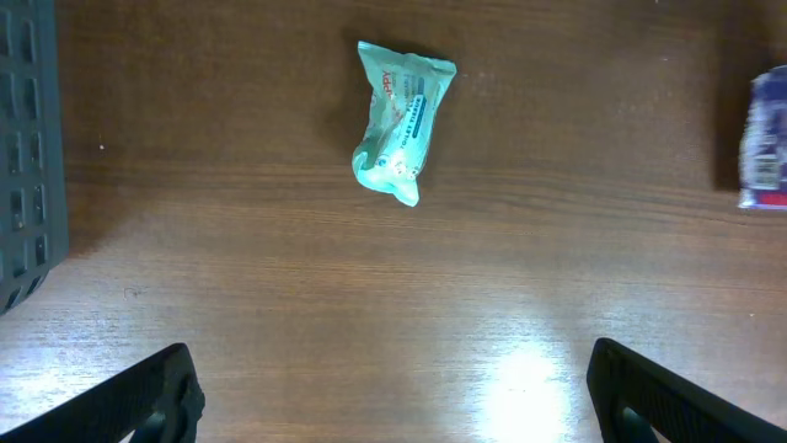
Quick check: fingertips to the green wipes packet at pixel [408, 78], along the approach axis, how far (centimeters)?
26.0 cm

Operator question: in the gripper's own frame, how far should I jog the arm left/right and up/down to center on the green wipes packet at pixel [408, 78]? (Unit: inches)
right by 0.5 in, up by 1.4 in

